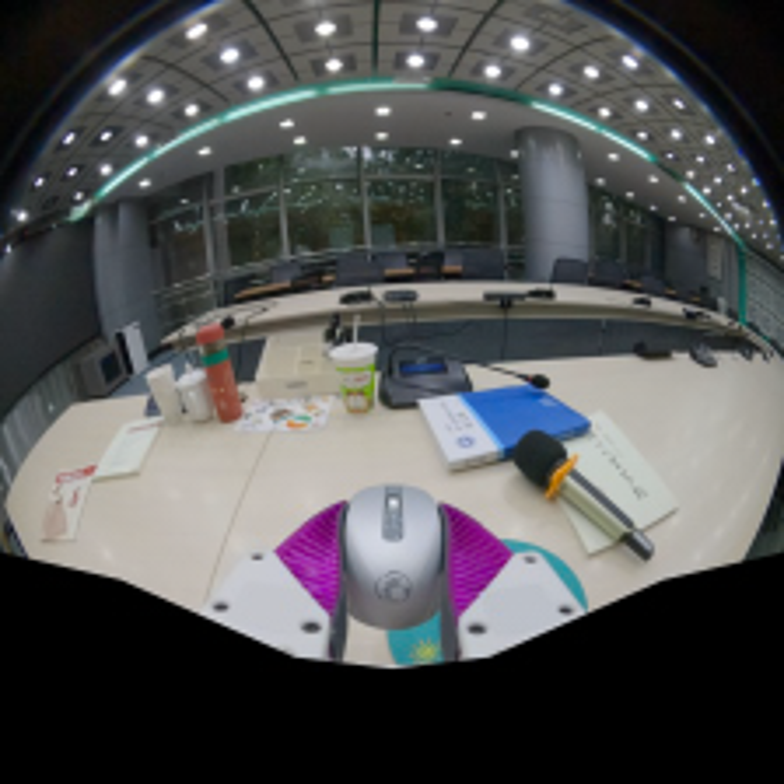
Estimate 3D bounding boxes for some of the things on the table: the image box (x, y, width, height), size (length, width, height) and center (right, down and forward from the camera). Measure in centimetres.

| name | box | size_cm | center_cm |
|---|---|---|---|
| black conference microphone | [514, 430, 140, 130] | [27.3, 5.8, 7.3] | [26.9, 14.7, 32.1] |

